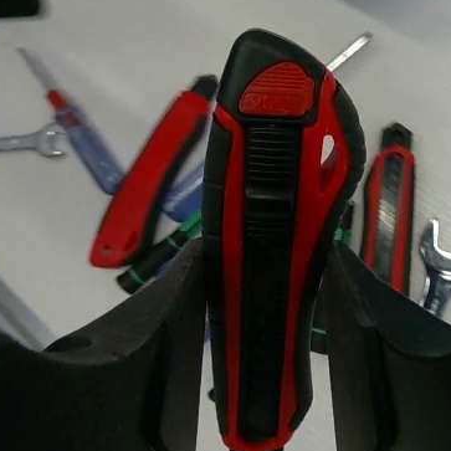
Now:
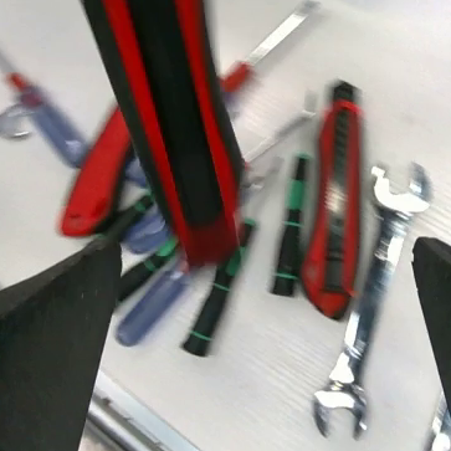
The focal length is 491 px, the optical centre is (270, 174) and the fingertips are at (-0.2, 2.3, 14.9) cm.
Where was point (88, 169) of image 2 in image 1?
[122, 197]
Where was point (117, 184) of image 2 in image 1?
[152, 216]
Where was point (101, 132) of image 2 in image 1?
[137, 159]
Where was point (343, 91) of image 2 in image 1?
[397, 135]
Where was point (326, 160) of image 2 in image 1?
[374, 209]
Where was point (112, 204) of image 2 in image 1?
[146, 237]
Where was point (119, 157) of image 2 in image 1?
[156, 186]
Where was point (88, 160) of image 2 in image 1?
[123, 188]
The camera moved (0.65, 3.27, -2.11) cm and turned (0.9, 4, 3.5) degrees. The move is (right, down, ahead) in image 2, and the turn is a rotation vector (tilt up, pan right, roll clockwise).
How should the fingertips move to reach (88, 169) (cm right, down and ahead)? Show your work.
In image 1: (122, 197)
Lens distortion: small
Without the rotation = (122, 197) rotated by (-0.9, -4, -3.5) degrees = (86, 216)
Parallax in y = 216 - 169 = 47 px
Pixels from centre = 216 - 174 = 42 px
Depth = (focal length · move down - pixels from centre · move ahead) / parallax = (491 · 3.27 - 42 · (-2.11)) / 47 = (1605.57 - (-88.62)) / 47 = 1694.19 / 47 = 36.0 cm
Right of the camera = (x - centre x) · depth / focal length = (88 - 270) · 36.0 / 491 = -13.3 cm
Down from the camera = (y - centre y) · depth / focal length = (169 - 174) · 36.0 / 491 = -0.4 cm
Offset = (right, down, depth) - fingertips = (-13.3, -0.4, 36.0) - (-0.2, 2.3, 14.9) = (-13.1, -2.7, 21.1) cm
Is that point where the fingertips would close? no
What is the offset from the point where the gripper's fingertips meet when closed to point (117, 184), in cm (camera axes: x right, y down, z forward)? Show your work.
In image 1: (152, 216)
Lens distortion: small
Without the rotation = (152, 216) rotated by (-0.9, -4, -3.5) degrees = (118, 233)
Parallax in y = 233 - 184 = 49 px
Pixels from centre = 233 - 174 = 59 px
Depth = (focal length · move down - pixels from centre · move ahead) / parallax = (491 · 3.27 - 59 · (-2.11)) / 49 = (1605.57 - (-124.49)) / 49 = 1730.06 / 49 = 35.3 cm
Right of the camera = (x - centre x) · depth / focal length = (117 - 270) · 35.3 / 491 = -11.0 cm
Down from the camera = (y - centre y) · depth / focal length = (184 - 174) · 35.3 / 491 = 0.7 cm
Offset = (right, down, depth) - fingertips = (-11.0, 0.7, 35.3) - (-0.2, 2.3, 14.9) = (-10.8, -1.6, 20.4) cm
Is that point where the fingertips would close? no
